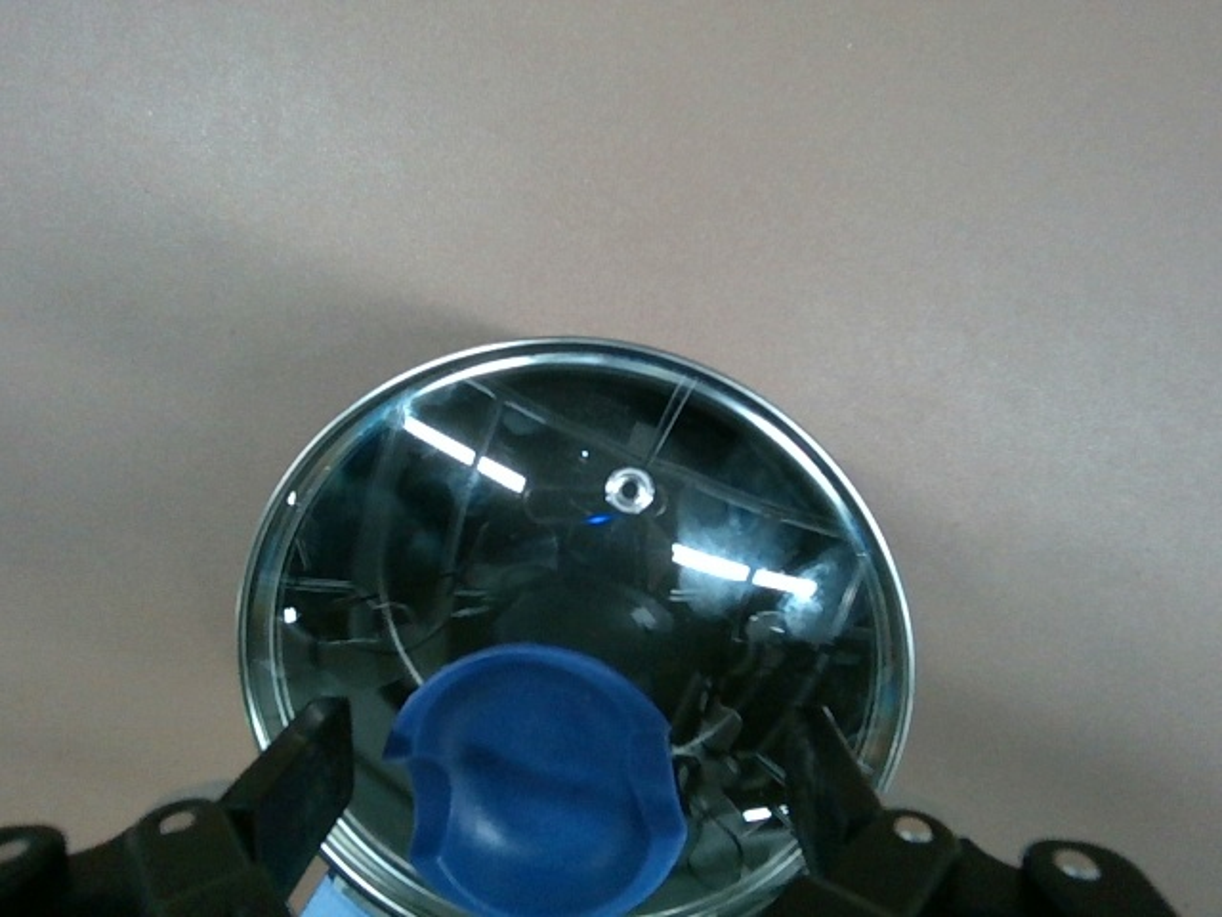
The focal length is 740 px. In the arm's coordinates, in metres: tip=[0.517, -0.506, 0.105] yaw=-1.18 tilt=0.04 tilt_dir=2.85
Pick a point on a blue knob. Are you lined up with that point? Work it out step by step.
Blue knob: pixel (539, 776)
Where the gripper would land: (570, 746)
Gap right in the image ≈ -0.004 m
Gap up in the image ≈ 0.004 m
Image right, in the arm's axes = (cos(yaw), sin(yaw)) = (cos(-1.18), sin(-1.18)) = (0.381, -0.925)
Image up, in the arm's axes = (-sin(yaw), cos(yaw)) = (0.925, 0.381)
Move = gap right * image right + gap up * image up = -0.004 * (0.381, -0.925) + 0.004 * (0.925, 0.381) = (0.002, 0.005) m
Target = tip + move = (0.517, -0.506) + (0.002, 0.005) = (0.519, -0.501) m
Length of the move = sqrt(0.002^2 + 0.005^2) = 0.005 m
Lined up (within 0.02 m)? 0.005 < 0.02, so yes
